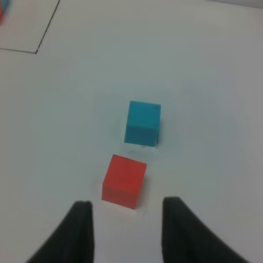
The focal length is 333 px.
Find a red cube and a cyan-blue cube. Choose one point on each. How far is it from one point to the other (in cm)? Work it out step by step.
Red cube: at (125, 181), depth ~ 36.3 cm
Cyan-blue cube: at (142, 122), depth ~ 41.1 cm
Difference in the image plane ~ 7.0 cm
Depth difference = 41.1 - 36.3 = 4.8 cm
Straight-line distance = sqrt(difference in the image plane**2 + depth difference**2) = sqrt(7.0**2 + 4.8**2) = 8.5 cm
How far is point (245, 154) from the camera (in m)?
0.444
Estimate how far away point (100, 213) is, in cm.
37.5
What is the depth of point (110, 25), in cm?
59.2
